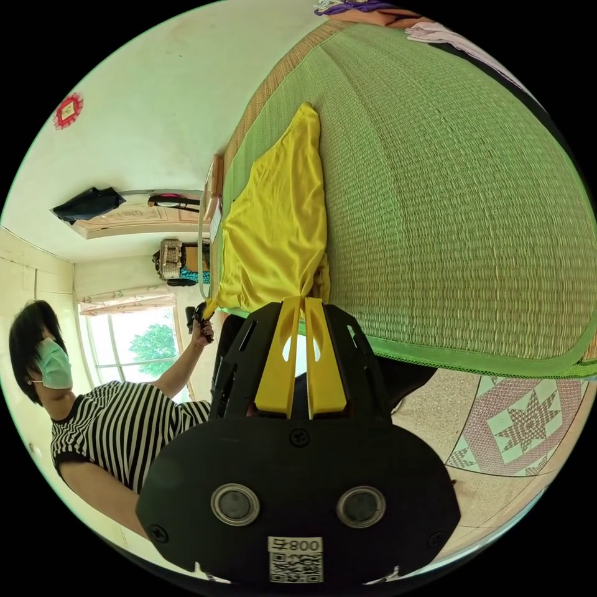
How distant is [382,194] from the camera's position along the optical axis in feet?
0.672

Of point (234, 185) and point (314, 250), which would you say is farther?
point (234, 185)

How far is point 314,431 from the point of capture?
0.048 meters

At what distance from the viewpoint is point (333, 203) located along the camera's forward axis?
27.9 cm

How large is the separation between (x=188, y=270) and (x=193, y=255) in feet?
0.941

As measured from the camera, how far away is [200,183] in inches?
53.13

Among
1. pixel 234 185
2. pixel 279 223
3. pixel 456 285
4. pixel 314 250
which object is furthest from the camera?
pixel 234 185

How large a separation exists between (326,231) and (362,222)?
7.1cm

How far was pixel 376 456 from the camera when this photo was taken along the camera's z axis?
40mm

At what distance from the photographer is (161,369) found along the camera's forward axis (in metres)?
3.200

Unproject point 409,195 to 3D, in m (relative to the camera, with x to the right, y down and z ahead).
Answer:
(0.134, -0.136, 0.173)

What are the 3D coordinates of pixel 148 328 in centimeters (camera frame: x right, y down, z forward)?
(-344.0, 54.6, 303.6)

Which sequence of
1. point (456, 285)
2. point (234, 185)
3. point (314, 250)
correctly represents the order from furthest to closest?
point (234, 185) > point (314, 250) > point (456, 285)

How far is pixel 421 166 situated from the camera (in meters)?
0.150

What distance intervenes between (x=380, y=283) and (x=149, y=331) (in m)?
4.584

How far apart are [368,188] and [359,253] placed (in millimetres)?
103

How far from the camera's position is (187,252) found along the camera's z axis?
2.718 metres

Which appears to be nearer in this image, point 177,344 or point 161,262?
point 161,262

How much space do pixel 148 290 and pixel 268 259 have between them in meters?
3.915

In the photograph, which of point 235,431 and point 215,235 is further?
point 215,235

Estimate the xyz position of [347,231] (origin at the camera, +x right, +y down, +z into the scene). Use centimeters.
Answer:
(7.2, -11.7, 26.4)

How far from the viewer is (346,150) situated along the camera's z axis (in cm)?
23.5

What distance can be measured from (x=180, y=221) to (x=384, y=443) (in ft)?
10.254
